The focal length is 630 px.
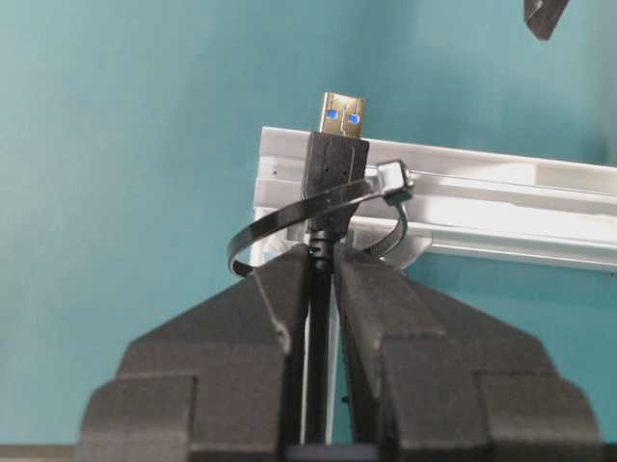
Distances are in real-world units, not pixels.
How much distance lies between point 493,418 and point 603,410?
0.170 m

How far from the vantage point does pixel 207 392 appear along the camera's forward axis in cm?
7.2

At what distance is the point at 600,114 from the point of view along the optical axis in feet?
0.799

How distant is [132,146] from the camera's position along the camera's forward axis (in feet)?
0.739

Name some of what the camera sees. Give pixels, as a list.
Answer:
- wire (336,168)

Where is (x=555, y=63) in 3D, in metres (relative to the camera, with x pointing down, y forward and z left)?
(-0.070, 0.248, -0.100)

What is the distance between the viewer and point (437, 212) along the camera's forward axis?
7.85 inches

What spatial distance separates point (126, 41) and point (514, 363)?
0.205 meters

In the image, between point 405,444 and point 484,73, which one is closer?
point 405,444

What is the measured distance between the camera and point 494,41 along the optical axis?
0.815ft

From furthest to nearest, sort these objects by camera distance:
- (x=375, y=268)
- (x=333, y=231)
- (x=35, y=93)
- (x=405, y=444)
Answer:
1. (x=35, y=93)
2. (x=333, y=231)
3. (x=375, y=268)
4. (x=405, y=444)

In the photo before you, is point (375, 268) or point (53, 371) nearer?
point (375, 268)

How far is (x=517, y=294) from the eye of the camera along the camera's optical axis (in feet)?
0.730

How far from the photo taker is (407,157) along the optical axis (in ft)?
0.666

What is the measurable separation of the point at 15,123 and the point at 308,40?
4.40 inches

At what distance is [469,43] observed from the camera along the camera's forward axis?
0.811 feet

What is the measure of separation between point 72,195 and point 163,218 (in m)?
0.033

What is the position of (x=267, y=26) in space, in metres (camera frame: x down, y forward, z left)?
(-0.083, 0.242, 0.014)
